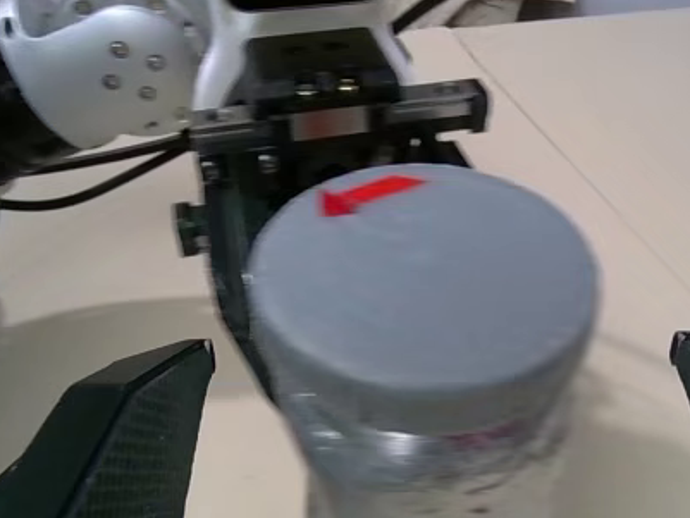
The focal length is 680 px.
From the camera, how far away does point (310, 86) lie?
16.6cm

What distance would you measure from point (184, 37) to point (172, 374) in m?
0.182

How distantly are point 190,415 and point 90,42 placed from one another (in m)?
0.182

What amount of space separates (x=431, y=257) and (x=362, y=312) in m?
0.014

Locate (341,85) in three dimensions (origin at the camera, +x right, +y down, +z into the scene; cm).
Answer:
(0.0, -4.2, 16.7)

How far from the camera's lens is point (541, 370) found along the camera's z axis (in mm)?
78

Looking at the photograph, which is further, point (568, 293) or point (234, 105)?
point (234, 105)

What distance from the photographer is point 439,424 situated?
0.077 m

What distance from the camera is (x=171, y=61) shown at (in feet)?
0.795

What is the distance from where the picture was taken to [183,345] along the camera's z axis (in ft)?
0.306

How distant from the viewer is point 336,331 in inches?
3.23

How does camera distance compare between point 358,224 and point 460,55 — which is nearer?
point 358,224

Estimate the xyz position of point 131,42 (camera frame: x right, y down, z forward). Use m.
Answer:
(-0.070, -0.072, 0.236)

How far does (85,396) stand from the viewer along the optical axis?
0.077m

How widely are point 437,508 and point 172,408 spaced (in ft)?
0.119

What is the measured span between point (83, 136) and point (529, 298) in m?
0.217

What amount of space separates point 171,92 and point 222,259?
110 millimetres

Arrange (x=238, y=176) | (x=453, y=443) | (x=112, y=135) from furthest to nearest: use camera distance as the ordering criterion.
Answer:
1. (x=112, y=135)
2. (x=238, y=176)
3. (x=453, y=443)

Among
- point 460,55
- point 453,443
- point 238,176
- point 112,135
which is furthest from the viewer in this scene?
point 460,55

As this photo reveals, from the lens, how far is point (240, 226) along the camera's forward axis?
0.163 metres

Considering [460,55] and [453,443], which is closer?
[453,443]

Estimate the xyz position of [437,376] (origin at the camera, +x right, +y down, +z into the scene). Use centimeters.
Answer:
(1.0, 1.3, 7.5)

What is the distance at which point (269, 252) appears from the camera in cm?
9.4
